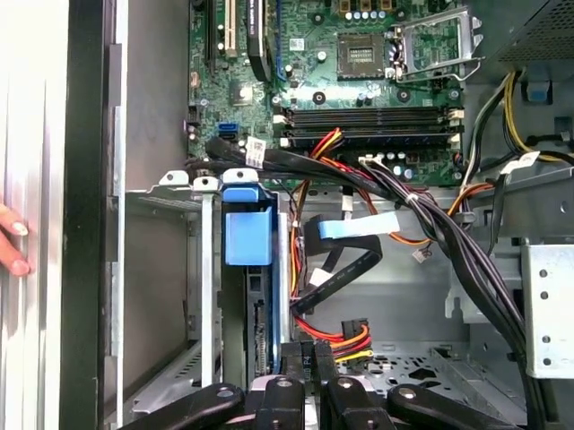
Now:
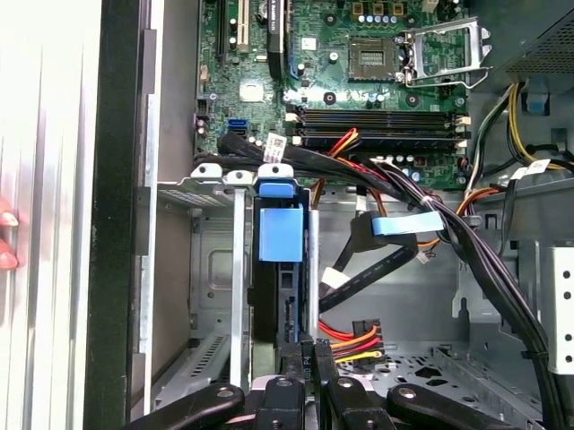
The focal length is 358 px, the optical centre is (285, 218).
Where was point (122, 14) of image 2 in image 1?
[87, 31]
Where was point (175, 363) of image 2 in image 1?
[167, 364]
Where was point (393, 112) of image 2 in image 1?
[383, 109]
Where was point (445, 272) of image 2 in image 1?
[440, 271]
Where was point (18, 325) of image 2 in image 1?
[30, 327]
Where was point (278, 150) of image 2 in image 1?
[258, 153]
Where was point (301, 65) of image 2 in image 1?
[289, 67]
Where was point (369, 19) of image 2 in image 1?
[357, 15]
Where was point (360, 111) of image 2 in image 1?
[350, 109]
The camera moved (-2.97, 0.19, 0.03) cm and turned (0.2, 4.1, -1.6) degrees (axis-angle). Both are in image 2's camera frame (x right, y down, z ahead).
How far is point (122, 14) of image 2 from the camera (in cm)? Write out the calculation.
In image 1: (87, 31)
Lens distortion: small
Corrected for the turn = (87, 31) rotated by (-0.2, -4.1, 1.6) degrees = (58, 18)
Disparity in x = 58 − 122 = -64 px
Pixels from centre = 58 − 285 = -227 px
Depth = (focal length × move right − pixels from centre × move ahead) ÷ disparity = (358 × (-2.97) − (-227) × 0.03) ÷ (-64) = (-1063.26 − (-6.81)) ÷ (-64) = -1056.45 ÷ (-64) = 16.5 cm
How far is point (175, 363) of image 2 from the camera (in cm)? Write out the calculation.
In image 1: (167, 364)
Lens distortion: small
Corrected for the turn = (167, 364) rotated by (-0.2, -4.1, 1.6) degrees = (133, 366)
Disparity in x = 133 − 175 = -42 px
Pixels from centre = 133 − 285 = -152 px
Depth = (focal length × move right − pixels from centre × move ahead) ÷ disparity = (358 × (-2.97) − (-152) × 0.03) ÷ (-42) = (-1063.26 − (-4.56)) ÷ (-42) = -1058.7 ÷ (-42) = 25.2 cm
